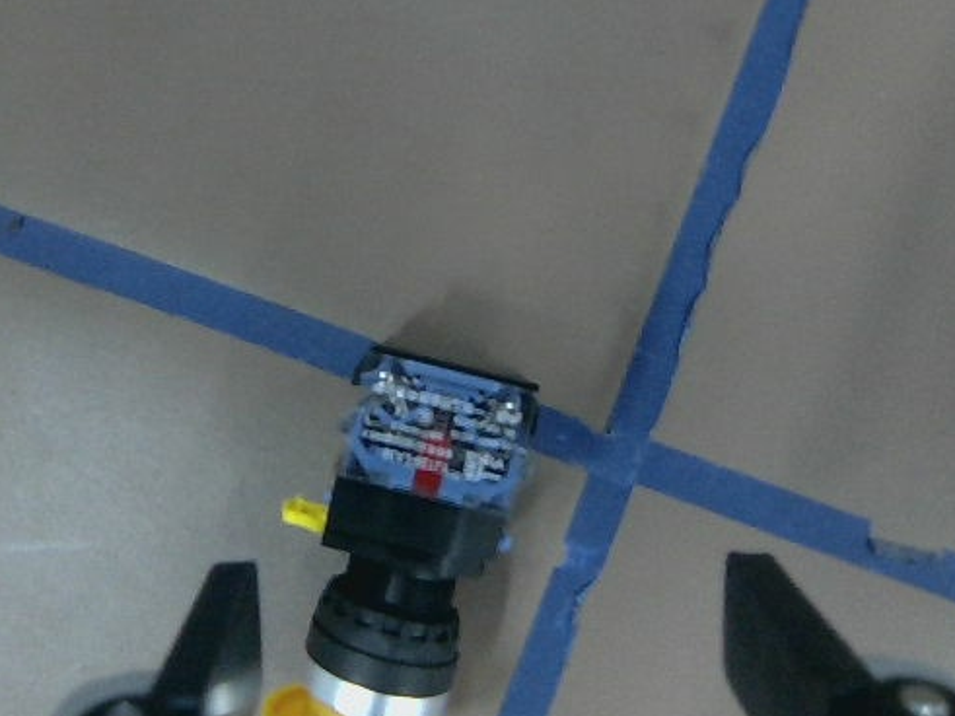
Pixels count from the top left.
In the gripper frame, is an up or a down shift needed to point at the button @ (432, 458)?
up
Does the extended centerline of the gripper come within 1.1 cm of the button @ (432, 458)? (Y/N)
N.
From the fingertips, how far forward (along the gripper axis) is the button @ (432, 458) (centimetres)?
0.5
